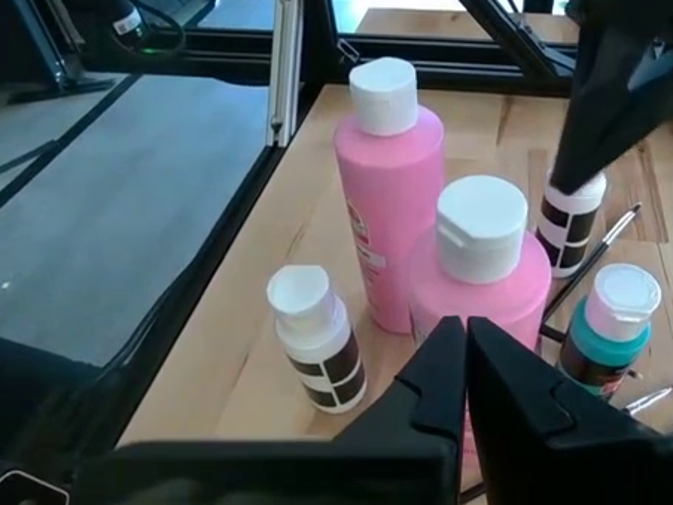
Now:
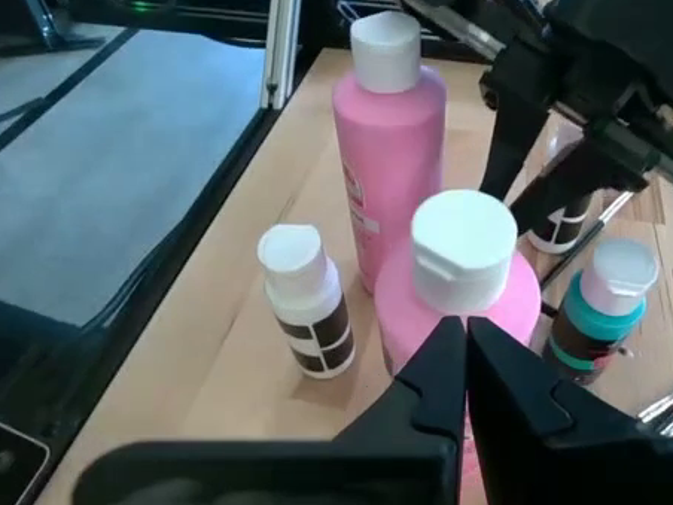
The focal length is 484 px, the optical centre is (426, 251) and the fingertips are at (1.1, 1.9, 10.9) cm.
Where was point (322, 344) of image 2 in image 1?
[333, 380]
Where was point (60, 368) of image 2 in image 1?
[80, 412]
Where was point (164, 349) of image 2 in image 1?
[178, 393]
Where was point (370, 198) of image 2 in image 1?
[374, 235]
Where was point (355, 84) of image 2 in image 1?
[355, 128]
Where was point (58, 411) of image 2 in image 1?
[77, 458]
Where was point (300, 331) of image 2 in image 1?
[311, 369]
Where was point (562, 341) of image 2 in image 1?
[570, 368]
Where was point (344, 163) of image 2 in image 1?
[348, 202]
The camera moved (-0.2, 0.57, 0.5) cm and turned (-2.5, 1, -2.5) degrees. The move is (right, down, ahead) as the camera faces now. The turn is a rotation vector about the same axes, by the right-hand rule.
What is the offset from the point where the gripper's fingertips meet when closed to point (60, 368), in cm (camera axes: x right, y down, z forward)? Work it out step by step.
Match in image 1: (80, 412)
Lens distortion: small
Without the rotation = (80, 412) rotated by (2.5, -1, 2.5) degrees = (65, 375)
Parallax in y = 375 - 368 = 7 px, too small to triangulate
Estimated depth ~ 25.0 cm
Right of the camera ~ -19.2 cm
Down from the camera ~ 6.1 cm
Offset = (right, down, depth) - fingertips = (-19.2, 6.1, 25.0) - (1.1, 1.9, 10.9) = (-20.3, 4.2, 14.1) cm
Would closing now pinch that exact spot? no
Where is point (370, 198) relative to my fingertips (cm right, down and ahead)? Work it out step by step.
Match in image 1: (374, 235)
Lens distortion: small
Without the rotation = (374, 235) rotated by (2.5, -1, 2.5) degrees = (367, 211)
Parallax in y = 211 - 198 = 13 px
Pixels from centre = 211 - 251 = -40 px
Depth = (focal length * move down - pixels from centre * move ahead) / parallax = (484 * 0.57 - (-40) * 0.5) / 13 = (275.88 - (-20)) / 13 = 295.88 / 13 = 22.8 cm
Right of the camera = (x - centre x) * depth / focal length = (370 - 426) * 22.8 / 484 = -2.6 cm
Down from the camera = (y - centre y) * depth / focal length = (198 - 251) * 22.8 / 484 = -2.5 cm
Offset = (right, down, depth) - fingertips = (-2.6, -2.5, 22.8) - (1.1, 1.9, 10.9) = (-3.7, -4.4, 11.9) cm
Would closing now pinch that exact spot? no
